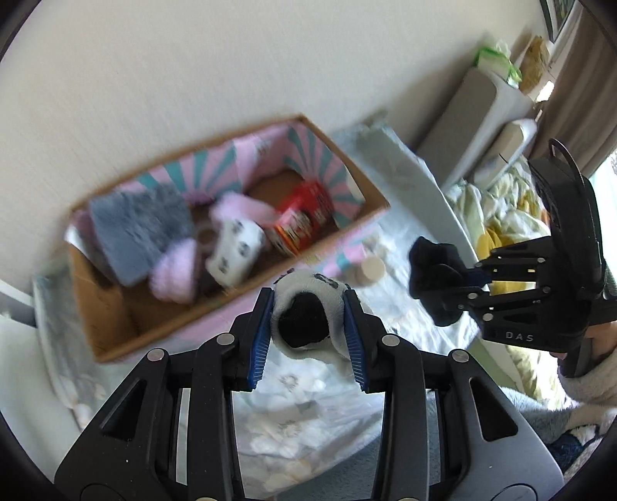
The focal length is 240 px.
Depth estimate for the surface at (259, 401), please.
9 in
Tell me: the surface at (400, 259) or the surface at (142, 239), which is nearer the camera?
the surface at (142, 239)
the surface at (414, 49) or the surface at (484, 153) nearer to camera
the surface at (414, 49)
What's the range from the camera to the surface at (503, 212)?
27 in
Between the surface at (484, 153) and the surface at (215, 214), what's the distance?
31 in
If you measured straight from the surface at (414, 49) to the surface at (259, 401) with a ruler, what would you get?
22 in
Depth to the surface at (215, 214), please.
11 in
